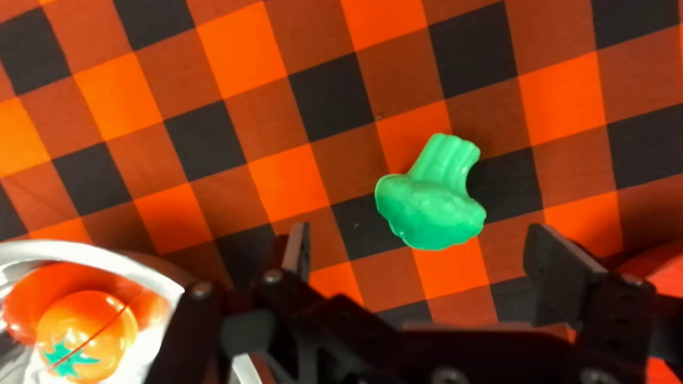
Report the depth value at the spot at pixel (x=56, y=263). Use a full sentence.
In camera coordinates, the spot at pixel (x=56, y=263) has a depth of 26.2 centimeters.
The spot at pixel (x=56, y=295) vs the spot at pixel (x=312, y=312), which is nearer the lens? Use a full sentence.
The nearer to the camera, of the spot at pixel (x=56, y=295) and the spot at pixel (x=312, y=312), is the spot at pixel (x=312, y=312).
please estimate depth for the toy tomato at (x=87, y=330)
Use a full sentence.
The toy tomato at (x=87, y=330) lies at roughly 24.3 centimeters from the camera.
Say the depth of the spot at pixel (x=294, y=127). Tell me briefly.
The depth of the spot at pixel (x=294, y=127) is 23.6 centimeters.
Depth check: which is nearer the camera, the spot at pixel (x=67, y=164) or the spot at pixel (x=180, y=275)? Use a full sentence.
In the comparison between the spot at pixel (x=67, y=164) and the spot at pixel (x=180, y=275), the closer to the camera is the spot at pixel (x=180, y=275).
The spot at pixel (x=31, y=29) — depth? Use a full sentence.
The distance between the lens and the spot at pixel (x=31, y=29) is 23.2 centimeters.
Give an estimate of the distance between the spot at pixel (x=56, y=295) and the spot at pixel (x=180, y=275). Use a full sentence.
The direct distance between the spot at pixel (x=56, y=295) and the spot at pixel (x=180, y=275) works out to 11.9 centimeters.
